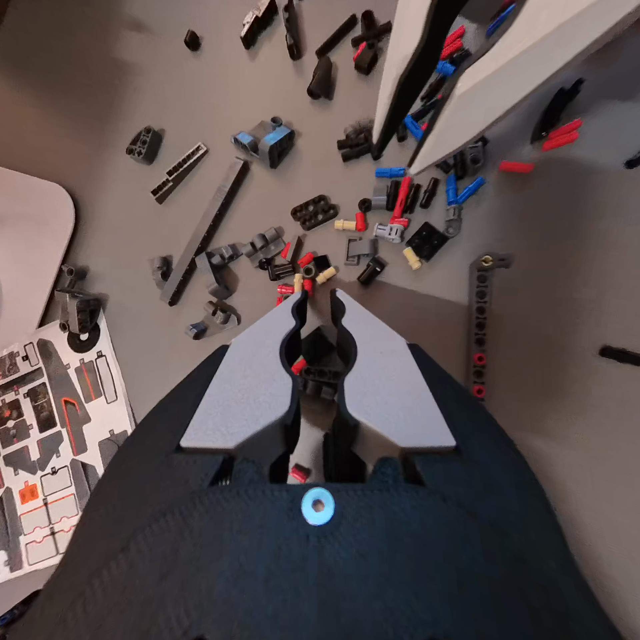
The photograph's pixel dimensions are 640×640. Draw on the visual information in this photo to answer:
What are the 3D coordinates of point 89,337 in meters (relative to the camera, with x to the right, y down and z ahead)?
(-0.157, 0.012, 0.182)

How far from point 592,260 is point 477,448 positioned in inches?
5.38

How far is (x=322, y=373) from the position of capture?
15.0 centimetres

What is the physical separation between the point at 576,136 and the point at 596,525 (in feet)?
0.621

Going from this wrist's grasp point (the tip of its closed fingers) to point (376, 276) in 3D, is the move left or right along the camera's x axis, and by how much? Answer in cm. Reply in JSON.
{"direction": "right", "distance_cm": 3.2}

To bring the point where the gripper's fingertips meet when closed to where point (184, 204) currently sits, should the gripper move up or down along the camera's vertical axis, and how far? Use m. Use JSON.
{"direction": "up", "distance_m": 0.062}

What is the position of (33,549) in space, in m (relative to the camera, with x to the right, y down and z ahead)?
(-0.188, 0.151, 0.176)

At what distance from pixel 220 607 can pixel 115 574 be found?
18mm

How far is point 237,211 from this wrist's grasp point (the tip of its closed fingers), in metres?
0.078

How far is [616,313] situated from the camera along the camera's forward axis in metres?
0.131

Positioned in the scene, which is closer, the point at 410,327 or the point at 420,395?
the point at 420,395

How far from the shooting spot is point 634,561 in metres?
0.123

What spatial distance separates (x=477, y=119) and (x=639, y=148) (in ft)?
0.424

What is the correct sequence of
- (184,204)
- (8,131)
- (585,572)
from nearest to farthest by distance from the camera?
(585,572), (184,204), (8,131)

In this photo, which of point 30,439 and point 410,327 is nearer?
point 410,327

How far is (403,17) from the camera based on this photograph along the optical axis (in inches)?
3.02

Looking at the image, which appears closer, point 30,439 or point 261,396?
point 261,396

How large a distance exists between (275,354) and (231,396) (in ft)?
0.067

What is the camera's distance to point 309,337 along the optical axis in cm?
14.6

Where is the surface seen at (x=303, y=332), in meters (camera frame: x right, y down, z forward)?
(-0.010, 0.008, 0.159)

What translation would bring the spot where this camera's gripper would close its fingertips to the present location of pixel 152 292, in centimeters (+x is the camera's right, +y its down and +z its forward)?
(-11.1, -0.3, 2.6)

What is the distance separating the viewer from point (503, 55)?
67 mm

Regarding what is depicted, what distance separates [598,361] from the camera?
0.429 feet

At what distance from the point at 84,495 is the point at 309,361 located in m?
0.174

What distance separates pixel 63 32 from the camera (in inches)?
8.19

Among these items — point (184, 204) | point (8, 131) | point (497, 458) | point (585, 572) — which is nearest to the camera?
point (497, 458)

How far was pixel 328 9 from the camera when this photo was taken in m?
0.170
